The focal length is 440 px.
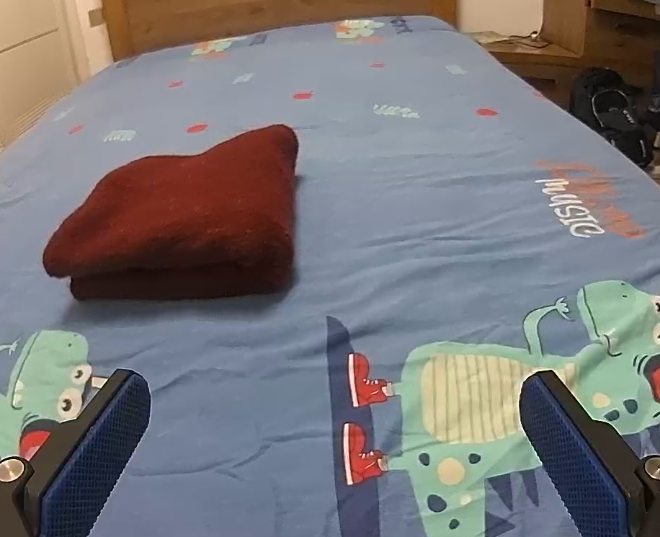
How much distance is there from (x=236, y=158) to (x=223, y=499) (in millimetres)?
385

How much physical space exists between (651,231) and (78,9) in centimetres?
238.2

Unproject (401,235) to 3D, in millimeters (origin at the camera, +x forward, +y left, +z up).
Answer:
(498, -80, 37)

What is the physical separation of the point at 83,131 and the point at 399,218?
0.837m

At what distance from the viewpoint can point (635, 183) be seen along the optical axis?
1.809ft

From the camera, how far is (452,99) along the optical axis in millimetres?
859

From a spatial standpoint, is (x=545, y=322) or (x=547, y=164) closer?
(x=545, y=322)

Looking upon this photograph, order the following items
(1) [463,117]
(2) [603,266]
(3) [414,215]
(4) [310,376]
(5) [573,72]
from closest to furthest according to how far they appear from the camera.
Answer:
(4) [310,376]
(2) [603,266]
(3) [414,215]
(1) [463,117]
(5) [573,72]

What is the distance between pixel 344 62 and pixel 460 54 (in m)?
0.359

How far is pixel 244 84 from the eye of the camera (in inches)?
42.05

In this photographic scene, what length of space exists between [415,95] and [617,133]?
1.061m

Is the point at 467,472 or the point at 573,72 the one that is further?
the point at 573,72

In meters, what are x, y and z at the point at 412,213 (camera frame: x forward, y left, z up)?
(0.531, -0.099, 0.065)

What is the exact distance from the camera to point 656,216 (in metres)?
0.482

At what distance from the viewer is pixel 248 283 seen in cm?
42.7

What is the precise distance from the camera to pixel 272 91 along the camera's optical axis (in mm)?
1000

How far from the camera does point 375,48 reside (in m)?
1.286

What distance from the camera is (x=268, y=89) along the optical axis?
101.5 centimetres

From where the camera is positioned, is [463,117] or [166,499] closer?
[166,499]

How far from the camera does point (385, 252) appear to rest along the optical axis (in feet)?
1.557

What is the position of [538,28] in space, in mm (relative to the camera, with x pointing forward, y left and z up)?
(1720, -978, 1110)

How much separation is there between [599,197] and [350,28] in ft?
4.429

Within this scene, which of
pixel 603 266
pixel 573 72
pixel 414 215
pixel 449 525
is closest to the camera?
pixel 449 525
